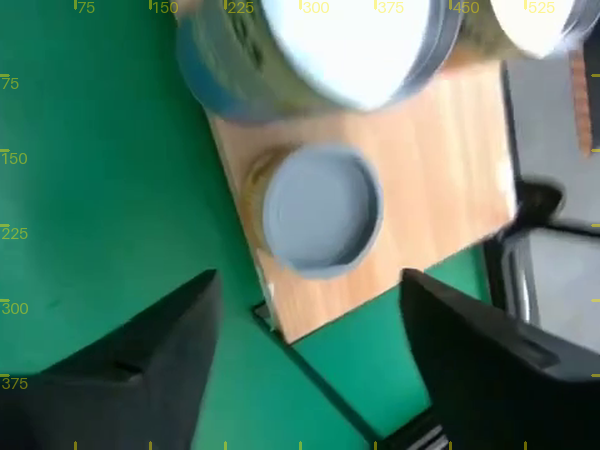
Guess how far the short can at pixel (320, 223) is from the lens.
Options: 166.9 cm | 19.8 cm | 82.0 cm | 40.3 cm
19.8 cm
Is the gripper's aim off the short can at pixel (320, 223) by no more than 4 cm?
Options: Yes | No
Yes
